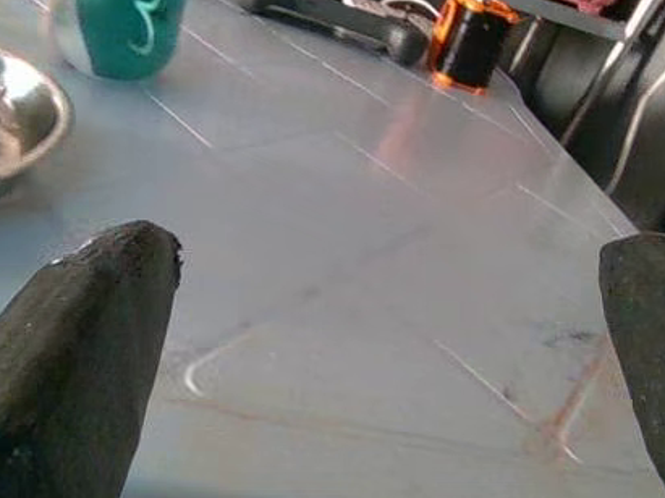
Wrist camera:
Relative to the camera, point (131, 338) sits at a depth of 8cm.
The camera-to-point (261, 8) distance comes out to 64cm.
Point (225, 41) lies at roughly 55cm from the camera.
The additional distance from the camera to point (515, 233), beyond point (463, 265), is 6cm.
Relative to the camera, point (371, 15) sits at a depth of 65cm.
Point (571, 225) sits 45cm from the camera.
